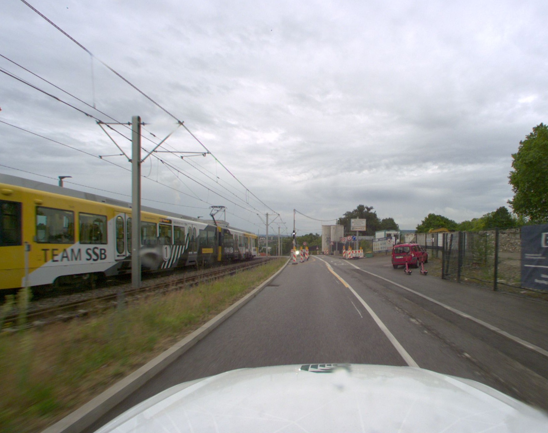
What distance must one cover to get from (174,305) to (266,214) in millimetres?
45129

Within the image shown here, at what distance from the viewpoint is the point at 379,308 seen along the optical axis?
7294mm

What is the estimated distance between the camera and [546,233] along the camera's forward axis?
703 centimetres

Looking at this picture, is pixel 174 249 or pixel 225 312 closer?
pixel 225 312

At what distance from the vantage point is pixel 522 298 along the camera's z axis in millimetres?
7678

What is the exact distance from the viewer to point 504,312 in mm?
6172

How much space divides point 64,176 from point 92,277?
8.11 meters

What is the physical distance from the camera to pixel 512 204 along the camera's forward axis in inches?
2024

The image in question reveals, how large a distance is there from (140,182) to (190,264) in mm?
7956

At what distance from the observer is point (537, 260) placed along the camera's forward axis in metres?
7.26

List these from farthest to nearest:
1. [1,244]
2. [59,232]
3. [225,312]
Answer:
[59,232], [1,244], [225,312]

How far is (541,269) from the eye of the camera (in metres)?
7.12

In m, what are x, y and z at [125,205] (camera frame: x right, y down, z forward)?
(-6.75, -0.42, 15.89)

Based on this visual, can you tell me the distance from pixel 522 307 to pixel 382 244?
97.1ft

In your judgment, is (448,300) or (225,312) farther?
(448,300)

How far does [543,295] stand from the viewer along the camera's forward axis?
305 inches

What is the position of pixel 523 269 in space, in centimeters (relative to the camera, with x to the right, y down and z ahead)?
(716, 146, 776)

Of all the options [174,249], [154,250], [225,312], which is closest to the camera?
[225,312]

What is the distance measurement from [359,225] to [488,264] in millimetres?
21827

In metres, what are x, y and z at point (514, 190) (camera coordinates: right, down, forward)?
(47.56, -5.25, 55.13)

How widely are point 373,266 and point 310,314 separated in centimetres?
1736

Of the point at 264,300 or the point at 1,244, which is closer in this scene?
the point at 264,300

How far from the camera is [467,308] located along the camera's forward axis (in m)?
6.78
